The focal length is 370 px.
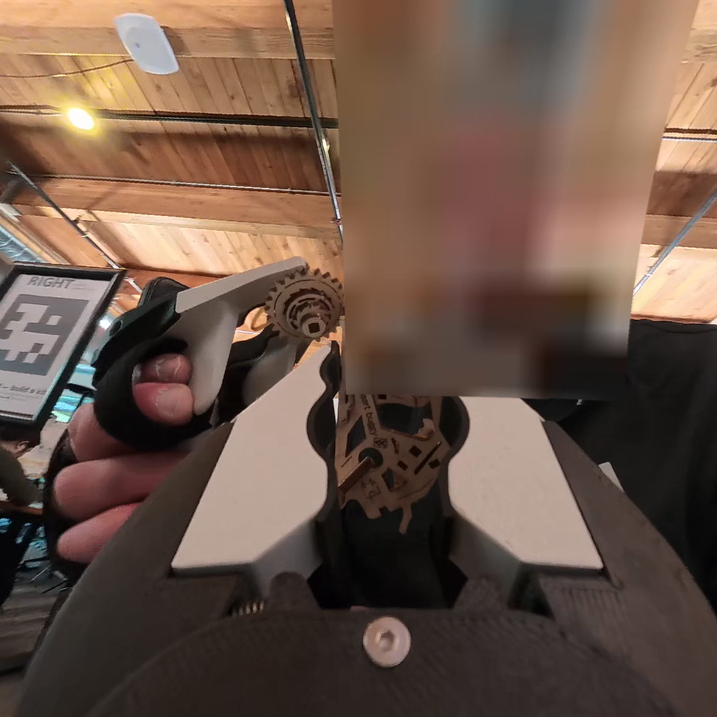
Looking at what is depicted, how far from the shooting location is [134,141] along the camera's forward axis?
333.6 cm

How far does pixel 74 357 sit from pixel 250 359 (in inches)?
24.23

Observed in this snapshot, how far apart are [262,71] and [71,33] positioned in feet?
3.263

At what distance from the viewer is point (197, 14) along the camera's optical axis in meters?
2.195

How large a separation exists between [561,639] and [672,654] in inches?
0.66

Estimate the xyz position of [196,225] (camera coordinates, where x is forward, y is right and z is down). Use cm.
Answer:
(347.3, -138.5, -113.4)

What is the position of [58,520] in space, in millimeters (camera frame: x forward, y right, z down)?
(165, -125, 70)

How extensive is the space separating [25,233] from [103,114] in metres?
1.404

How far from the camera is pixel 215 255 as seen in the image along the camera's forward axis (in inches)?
171.50

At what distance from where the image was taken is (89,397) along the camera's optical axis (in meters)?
3.312

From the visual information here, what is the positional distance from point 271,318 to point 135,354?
0.065 m

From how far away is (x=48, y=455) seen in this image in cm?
282.3

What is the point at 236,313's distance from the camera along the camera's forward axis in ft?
0.573

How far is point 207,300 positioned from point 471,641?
0.161 metres

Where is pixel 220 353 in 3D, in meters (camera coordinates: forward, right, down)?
(0.168, -0.059, -0.001)

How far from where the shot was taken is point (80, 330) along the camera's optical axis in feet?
2.267

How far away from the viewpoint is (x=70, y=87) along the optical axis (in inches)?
119.52

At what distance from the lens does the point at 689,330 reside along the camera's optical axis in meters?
0.316
